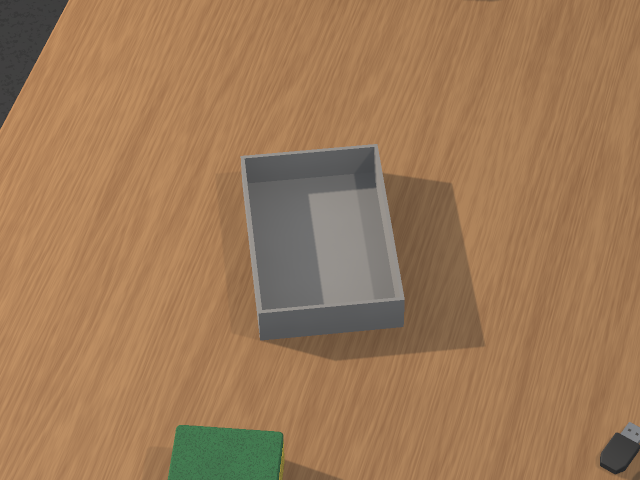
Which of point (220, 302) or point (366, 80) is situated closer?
point (220, 302)

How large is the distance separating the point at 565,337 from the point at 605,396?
51 mm

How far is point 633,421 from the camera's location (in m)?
1.220

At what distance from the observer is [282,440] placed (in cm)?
117.8

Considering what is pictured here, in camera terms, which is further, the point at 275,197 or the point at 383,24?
the point at 383,24

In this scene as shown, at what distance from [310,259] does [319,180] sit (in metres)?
0.070

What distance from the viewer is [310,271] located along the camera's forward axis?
1.294 meters

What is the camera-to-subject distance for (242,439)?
1.177 metres

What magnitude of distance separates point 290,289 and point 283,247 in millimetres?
36

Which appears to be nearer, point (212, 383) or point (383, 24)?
point (212, 383)

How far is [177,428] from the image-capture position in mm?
1183

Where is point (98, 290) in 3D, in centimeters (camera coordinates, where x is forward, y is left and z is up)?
(129.0, 14.7, -3.3)

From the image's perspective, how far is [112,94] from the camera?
55.26 inches

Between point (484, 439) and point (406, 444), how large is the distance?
4.9cm

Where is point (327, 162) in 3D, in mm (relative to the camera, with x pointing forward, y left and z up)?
(1337, -5, 53)

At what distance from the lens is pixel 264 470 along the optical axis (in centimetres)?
116.3

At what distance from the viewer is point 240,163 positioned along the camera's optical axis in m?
1.360

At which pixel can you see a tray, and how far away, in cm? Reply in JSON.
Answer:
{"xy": [321, 242], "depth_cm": 131.0}
